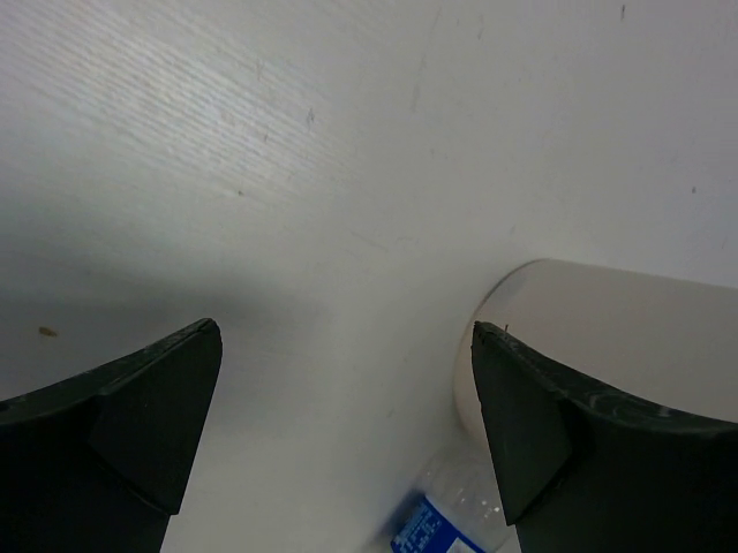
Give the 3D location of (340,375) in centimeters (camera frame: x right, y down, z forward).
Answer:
(-1.2, 5.6, 27.1)

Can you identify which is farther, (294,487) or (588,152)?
(588,152)

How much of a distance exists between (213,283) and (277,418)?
0.290 ft

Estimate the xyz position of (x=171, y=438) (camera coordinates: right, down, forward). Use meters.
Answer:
(-0.047, 0.040, 0.113)

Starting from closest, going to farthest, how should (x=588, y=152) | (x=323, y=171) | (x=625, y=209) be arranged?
1. (x=323, y=171)
2. (x=588, y=152)
3. (x=625, y=209)

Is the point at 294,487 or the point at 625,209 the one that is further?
the point at 625,209

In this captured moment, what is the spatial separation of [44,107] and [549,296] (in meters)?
0.280

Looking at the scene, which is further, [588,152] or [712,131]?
[712,131]

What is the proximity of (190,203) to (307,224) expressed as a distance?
0.059 metres

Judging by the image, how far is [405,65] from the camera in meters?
0.245

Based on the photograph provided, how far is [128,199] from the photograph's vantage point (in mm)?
192

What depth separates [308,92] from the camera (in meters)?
0.221

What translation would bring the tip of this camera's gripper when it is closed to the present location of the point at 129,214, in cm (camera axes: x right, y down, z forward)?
(-9.4, -4.5, 4.4)

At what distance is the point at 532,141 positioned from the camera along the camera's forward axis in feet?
1.010

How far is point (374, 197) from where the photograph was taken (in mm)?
254

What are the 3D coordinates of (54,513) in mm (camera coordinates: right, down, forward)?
(-49, 38, 72)

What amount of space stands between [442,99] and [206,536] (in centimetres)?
28.2

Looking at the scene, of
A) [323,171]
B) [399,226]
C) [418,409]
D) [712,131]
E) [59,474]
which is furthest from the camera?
[712,131]

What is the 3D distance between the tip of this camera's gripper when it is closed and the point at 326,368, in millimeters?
121

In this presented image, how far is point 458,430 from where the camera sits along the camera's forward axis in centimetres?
33.9

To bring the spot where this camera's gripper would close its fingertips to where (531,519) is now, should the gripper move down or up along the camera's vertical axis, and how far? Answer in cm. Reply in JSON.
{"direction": "down", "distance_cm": 3.5}

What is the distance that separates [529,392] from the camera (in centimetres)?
9.7

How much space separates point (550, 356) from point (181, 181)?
0.215 meters

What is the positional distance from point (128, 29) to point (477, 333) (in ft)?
0.582

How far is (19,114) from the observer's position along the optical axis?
0.547 feet

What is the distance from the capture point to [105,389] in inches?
3.44

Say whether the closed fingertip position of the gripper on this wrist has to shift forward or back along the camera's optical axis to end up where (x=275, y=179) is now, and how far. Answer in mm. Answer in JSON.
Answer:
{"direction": "forward", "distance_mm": 73}
